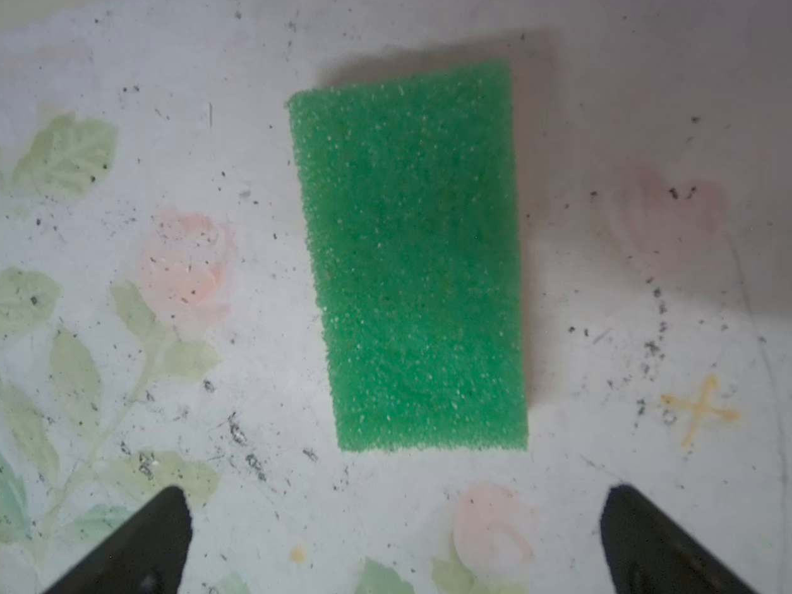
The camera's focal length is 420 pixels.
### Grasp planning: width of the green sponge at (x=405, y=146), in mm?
Around 66 millimeters

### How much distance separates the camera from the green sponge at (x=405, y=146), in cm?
Around 12.9 centimeters

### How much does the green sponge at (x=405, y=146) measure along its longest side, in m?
Around 0.111 meters

